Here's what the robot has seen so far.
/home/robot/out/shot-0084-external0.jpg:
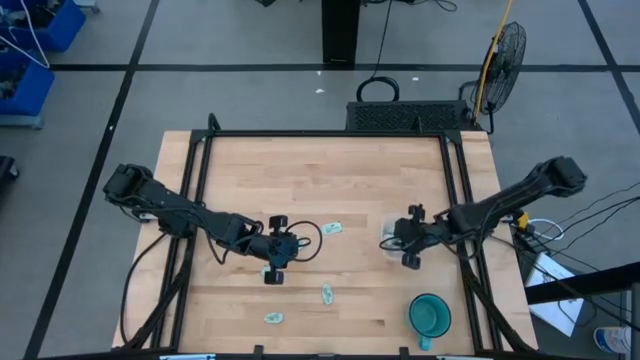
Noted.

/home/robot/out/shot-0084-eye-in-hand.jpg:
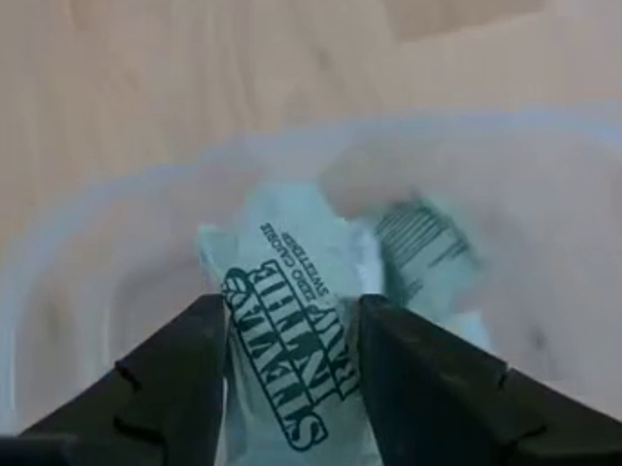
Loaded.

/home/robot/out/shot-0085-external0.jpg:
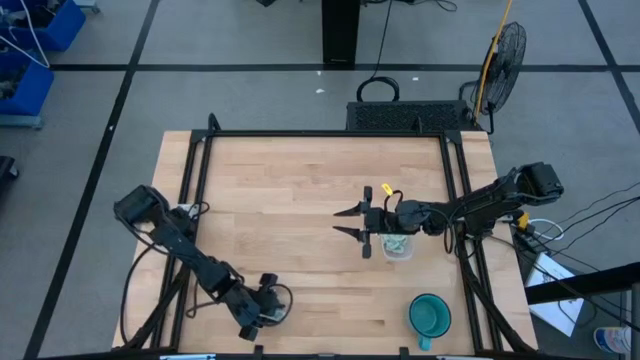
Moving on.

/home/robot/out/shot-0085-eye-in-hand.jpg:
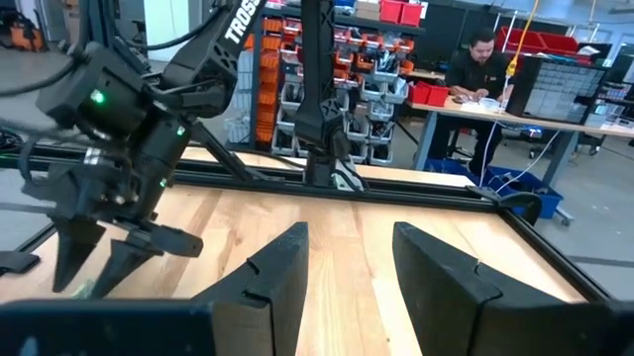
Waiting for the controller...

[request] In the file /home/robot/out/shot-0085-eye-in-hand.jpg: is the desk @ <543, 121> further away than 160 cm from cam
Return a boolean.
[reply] True
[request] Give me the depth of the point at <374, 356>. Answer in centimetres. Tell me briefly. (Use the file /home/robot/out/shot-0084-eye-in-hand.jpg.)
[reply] Around 9.6 cm.
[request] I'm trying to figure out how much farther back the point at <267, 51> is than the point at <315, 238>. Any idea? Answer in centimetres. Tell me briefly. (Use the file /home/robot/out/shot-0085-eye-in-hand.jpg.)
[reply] About 182.2 cm further away.
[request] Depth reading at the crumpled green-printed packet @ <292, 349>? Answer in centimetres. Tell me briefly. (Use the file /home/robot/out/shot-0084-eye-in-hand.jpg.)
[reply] The depth is 11.0 cm.
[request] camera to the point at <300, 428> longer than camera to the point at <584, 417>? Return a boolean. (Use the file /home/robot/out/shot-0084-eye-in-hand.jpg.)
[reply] True
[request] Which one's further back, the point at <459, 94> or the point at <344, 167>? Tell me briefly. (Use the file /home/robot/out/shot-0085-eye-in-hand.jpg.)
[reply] It would be the point at <459, 94>.
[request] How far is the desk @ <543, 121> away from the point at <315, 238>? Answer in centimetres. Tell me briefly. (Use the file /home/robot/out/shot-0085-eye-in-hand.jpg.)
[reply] It comes to 233.1 cm.
